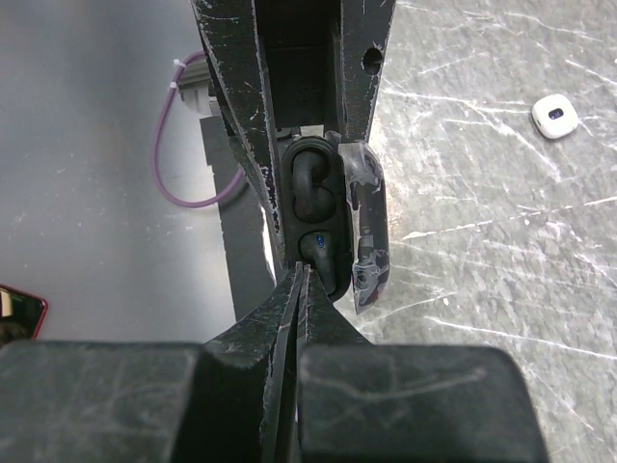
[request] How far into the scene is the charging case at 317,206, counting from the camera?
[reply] 5.8 inches
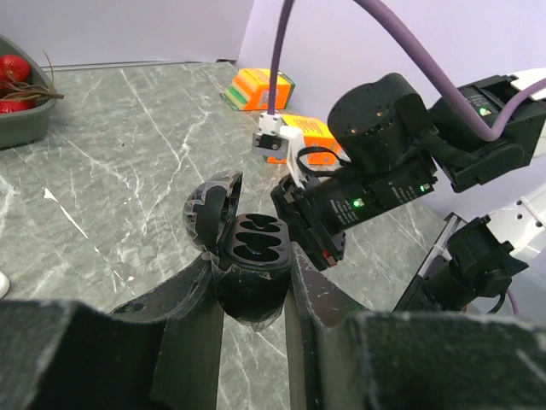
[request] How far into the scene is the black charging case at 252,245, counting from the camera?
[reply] 4.8 inches
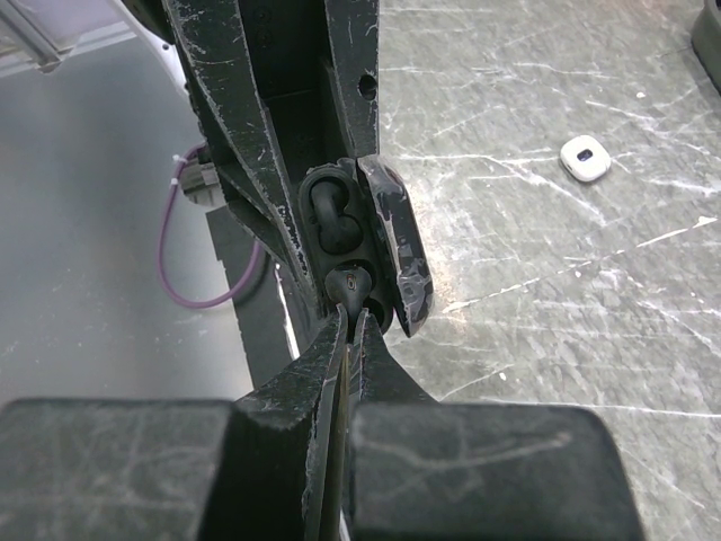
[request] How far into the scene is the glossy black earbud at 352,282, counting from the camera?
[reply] 6.3 inches
